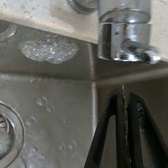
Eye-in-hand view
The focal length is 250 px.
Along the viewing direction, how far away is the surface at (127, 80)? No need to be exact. 54 cm
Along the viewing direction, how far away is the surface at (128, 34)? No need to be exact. 22 cm
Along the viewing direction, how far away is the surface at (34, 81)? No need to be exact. 49 cm
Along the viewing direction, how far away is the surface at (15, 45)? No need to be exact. 30 cm
